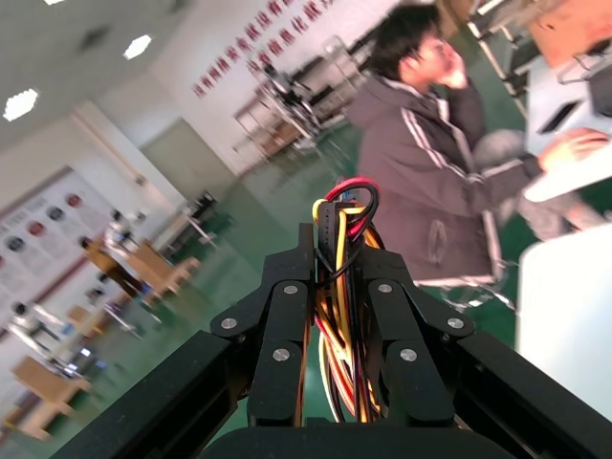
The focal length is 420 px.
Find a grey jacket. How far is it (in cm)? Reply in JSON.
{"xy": [423, 129], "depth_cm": 126.7}
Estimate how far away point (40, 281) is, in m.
7.038
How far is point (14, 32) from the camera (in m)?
4.666
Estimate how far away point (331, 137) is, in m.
6.703
